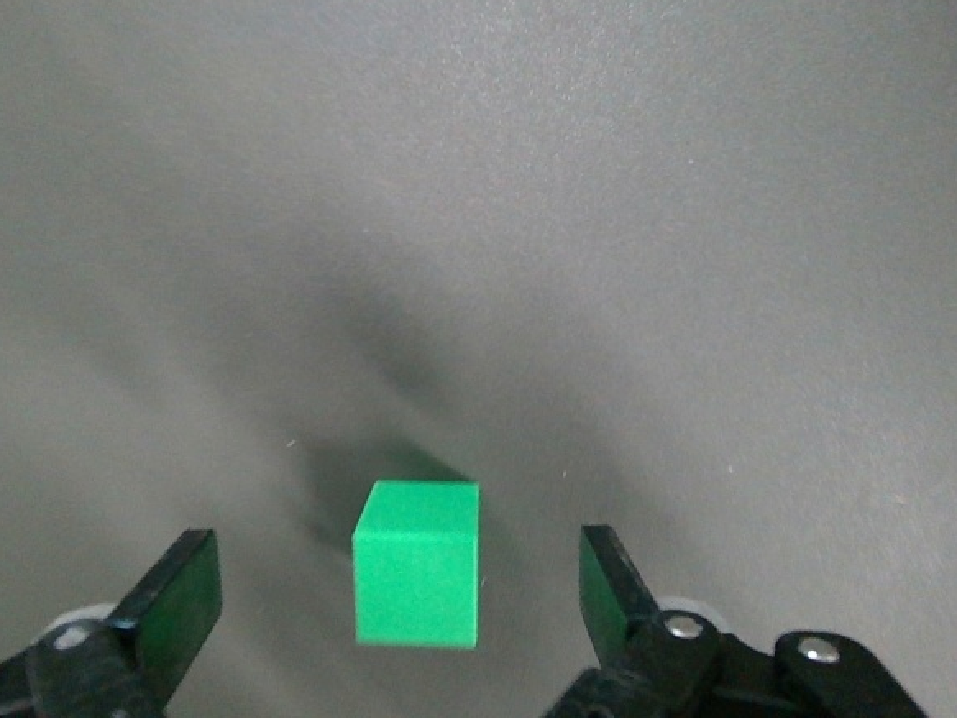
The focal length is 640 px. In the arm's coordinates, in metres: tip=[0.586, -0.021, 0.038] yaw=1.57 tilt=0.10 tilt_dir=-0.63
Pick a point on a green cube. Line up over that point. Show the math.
Green cube: at (417, 564)
Going straight down, the gripper lands at: (406, 550)
Gap right in the picture ≈ 0.003 m
Gap up in the picture ≈ -0.004 m
Picture right, in the arm's axes = (cos(yaw), sin(yaw)) = (cos(1.57), sin(1.57)) = (0.001, 1.000)
Picture up, in the arm's axes = (-sin(yaw), cos(yaw)) = (-1.000, 0.001)
Move = gap right × picture right + gap up × picture up = 0.003 × (0.001, 1.000) + (-0.004) × (-1.000, 0.001) = (0.004, 0.003) m
Goal = tip + move = (0.586, -0.021) + (0.004, 0.003) = (0.590, -0.018) m
Distance to move = √(0.004² + 0.003²) = 0.005 m
Already lined up (within 0.02 m)? 0.005 < 0.02, so yes
